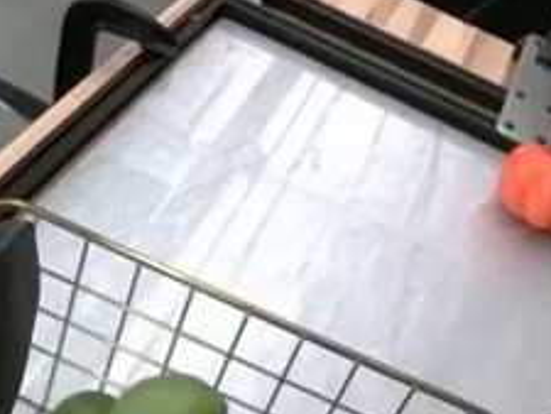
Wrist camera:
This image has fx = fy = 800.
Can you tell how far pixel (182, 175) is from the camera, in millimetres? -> ~604 millimeters
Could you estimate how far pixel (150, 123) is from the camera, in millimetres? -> ~631 millimeters
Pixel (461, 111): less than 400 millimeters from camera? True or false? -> false
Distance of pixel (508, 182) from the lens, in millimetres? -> ~661 millimeters
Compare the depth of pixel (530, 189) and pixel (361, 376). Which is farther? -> pixel (530, 189)
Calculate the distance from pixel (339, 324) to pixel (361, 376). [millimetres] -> ~40 millimeters
